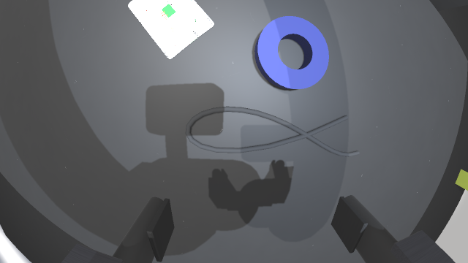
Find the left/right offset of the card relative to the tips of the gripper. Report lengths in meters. 0.069 m left.
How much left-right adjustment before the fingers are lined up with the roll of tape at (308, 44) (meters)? 0.056 m right.
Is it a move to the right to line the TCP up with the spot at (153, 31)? No.
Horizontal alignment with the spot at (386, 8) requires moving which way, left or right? Right.
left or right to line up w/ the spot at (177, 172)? Left.
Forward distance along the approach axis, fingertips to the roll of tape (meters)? Around 0.090 m.
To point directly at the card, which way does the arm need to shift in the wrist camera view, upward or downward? Up.
